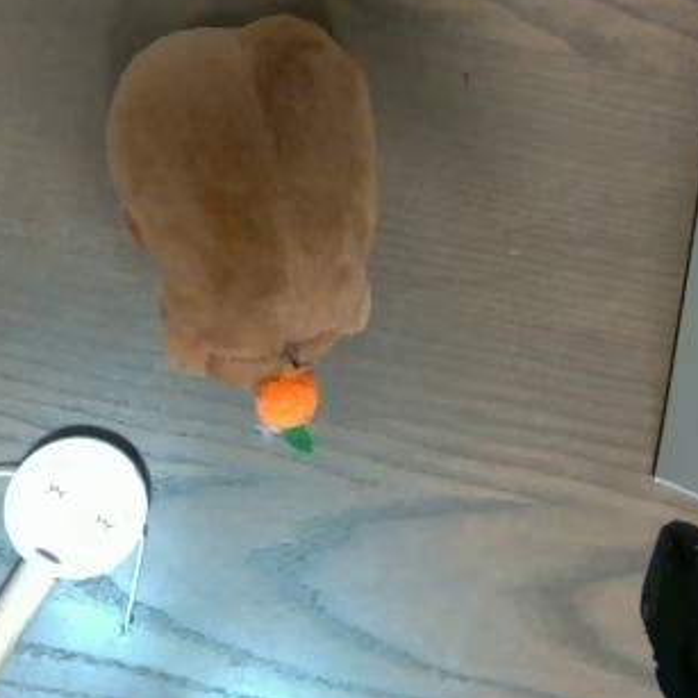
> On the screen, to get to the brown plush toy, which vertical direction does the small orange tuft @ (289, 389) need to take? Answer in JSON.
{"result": "up"}
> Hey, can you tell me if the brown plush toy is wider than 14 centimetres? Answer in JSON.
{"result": false}
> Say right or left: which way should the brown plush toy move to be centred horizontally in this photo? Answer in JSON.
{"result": "right"}
